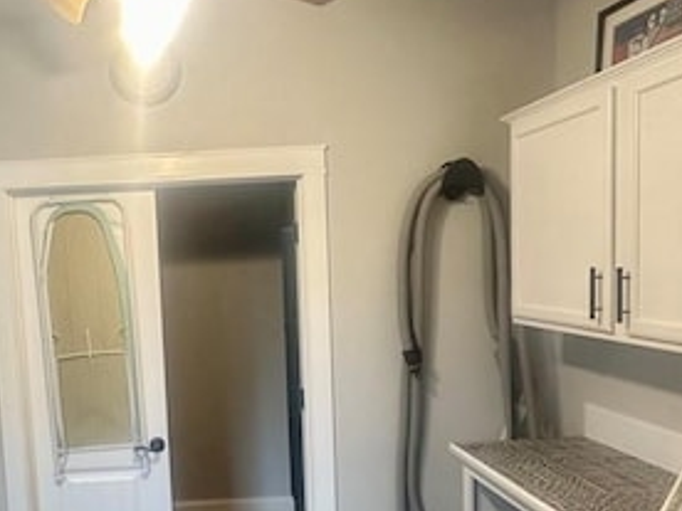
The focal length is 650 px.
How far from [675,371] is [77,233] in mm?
2189

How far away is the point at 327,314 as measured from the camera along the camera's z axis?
8.81ft

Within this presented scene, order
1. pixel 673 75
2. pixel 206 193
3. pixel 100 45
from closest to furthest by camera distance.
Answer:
1. pixel 673 75
2. pixel 100 45
3. pixel 206 193

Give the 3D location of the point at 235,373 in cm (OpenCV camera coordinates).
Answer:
(-71, 79, 415)

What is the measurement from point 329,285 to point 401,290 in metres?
0.28

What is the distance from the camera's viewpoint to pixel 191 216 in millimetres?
3946

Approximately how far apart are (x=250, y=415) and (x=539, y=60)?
2.57 meters

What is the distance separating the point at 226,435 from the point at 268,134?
227 cm

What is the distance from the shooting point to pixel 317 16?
8.78 ft

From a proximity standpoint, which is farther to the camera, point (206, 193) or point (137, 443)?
point (206, 193)

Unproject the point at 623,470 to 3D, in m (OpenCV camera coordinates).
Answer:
(0.86, 0.71, 2.29)

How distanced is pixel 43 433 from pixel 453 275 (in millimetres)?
1859

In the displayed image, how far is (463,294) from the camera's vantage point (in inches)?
111

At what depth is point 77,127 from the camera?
8.07ft

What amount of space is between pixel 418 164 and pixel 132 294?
1.29m

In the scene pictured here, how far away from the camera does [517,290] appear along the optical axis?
8.30 ft

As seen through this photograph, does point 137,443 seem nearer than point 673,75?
No

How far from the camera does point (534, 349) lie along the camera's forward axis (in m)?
2.88

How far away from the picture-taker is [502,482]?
220cm

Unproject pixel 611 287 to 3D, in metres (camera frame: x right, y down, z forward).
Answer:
(0.72, 0.11, 2.05)

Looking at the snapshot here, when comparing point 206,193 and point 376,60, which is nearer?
point 376,60

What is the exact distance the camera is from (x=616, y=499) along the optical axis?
2.02 meters

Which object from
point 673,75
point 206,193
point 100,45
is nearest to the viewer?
point 673,75
